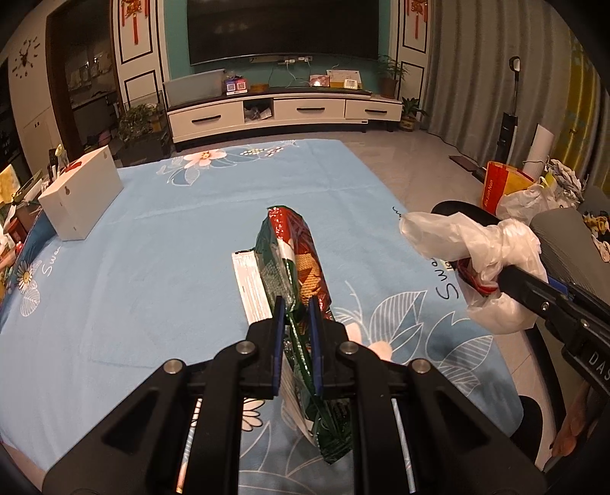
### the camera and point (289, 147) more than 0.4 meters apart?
Yep.

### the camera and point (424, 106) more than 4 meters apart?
Nope.

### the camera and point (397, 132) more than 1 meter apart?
Yep.

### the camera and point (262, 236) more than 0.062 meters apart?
Yep.

